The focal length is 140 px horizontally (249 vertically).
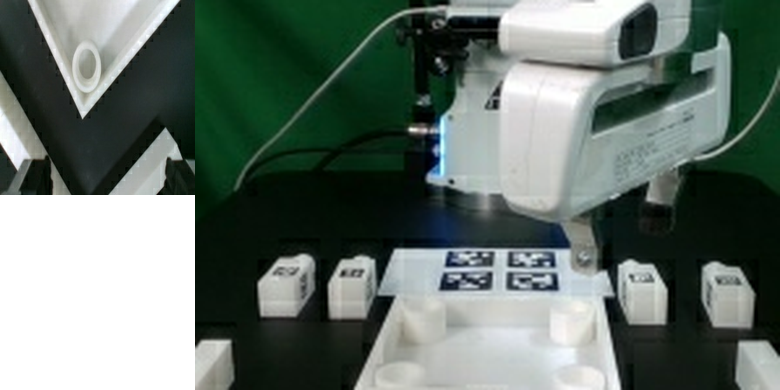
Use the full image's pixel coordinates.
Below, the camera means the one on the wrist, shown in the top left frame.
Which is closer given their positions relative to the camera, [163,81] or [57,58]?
[57,58]

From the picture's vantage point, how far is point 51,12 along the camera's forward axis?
0.543ft

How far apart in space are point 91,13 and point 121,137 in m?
0.10

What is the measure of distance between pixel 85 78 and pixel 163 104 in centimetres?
11.1

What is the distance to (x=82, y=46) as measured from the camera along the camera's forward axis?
0.15 metres

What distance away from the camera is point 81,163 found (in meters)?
0.20

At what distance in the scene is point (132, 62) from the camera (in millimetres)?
182

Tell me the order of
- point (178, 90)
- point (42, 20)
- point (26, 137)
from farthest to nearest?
point (178, 90) > point (26, 137) > point (42, 20)

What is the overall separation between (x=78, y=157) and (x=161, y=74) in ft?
0.44

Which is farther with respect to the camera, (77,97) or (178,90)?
(178,90)

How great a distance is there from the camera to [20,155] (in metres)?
0.17

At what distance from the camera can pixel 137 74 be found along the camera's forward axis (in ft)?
0.61

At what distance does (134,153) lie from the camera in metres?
0.20

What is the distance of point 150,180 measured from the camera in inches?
7.15

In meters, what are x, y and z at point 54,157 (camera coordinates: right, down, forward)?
(-0.064, 0.050, 0.200)

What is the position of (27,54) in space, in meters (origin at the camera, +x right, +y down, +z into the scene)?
(-0.090, -0.029, 0.174)

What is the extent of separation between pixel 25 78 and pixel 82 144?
90 mm
